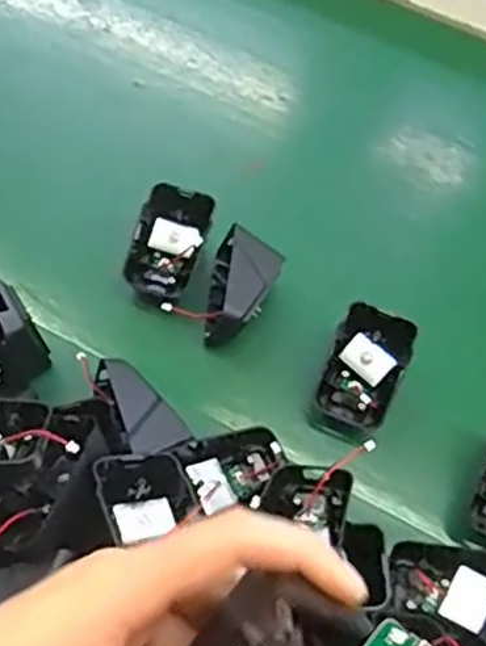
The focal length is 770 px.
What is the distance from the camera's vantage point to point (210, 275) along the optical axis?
1.642 feet

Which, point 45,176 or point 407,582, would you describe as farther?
point 45,176

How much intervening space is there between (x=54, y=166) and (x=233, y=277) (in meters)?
0.211

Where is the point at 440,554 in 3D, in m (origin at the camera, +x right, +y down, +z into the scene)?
(0.102, 0.119, 0.397)

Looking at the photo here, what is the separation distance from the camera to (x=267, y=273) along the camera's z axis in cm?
46.6

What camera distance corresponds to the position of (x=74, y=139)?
58.5 cm

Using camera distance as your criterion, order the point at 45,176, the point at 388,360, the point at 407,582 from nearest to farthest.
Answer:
1. the point at 407,582
2. the point at 388,360
3. the point at 45,176

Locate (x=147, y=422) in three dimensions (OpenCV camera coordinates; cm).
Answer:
(-5.0, 5.2, 39.8)

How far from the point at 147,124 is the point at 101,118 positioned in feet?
0.127

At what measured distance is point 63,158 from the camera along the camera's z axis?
0.583 meters

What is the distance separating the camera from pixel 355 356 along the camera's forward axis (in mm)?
458

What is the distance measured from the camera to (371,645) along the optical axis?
0.223 meters

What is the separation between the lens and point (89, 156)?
0.579m

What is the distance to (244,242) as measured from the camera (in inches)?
18.40

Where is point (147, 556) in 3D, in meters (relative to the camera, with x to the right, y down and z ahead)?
(-0.030, 0.072, 0.236)

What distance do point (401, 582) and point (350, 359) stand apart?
12.8cm

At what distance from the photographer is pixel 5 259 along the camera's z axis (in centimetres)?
57.2

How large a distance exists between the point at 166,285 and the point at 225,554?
267 millimetres

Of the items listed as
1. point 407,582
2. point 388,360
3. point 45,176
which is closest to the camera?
point 407,582

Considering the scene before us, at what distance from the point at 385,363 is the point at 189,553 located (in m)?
0.249

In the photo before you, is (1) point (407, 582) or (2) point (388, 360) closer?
(1) point (407, 582)

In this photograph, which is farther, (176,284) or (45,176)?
(45,176)

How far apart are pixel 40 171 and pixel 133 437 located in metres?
0.281
